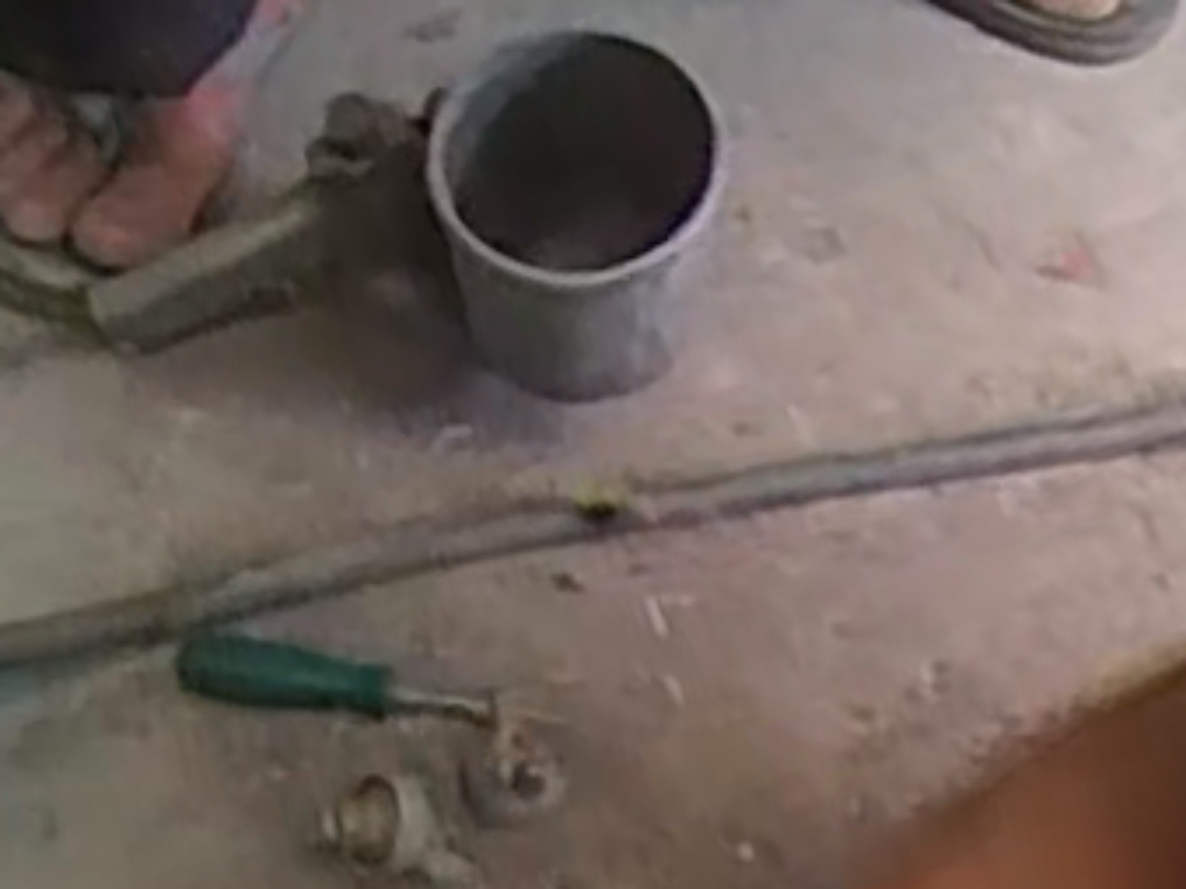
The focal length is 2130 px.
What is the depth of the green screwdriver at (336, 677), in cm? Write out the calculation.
Edge pixels: (174, 659), (498, 712)
True size across the line of sight: about 9.2 cm
Size in pixels = sqrt((498 - 174)^2 + (712 - 659)^2) = 328 px
Distance = focal length * true size / size in pixels = 2130 * 9.2 / 328 = 59.7 cm
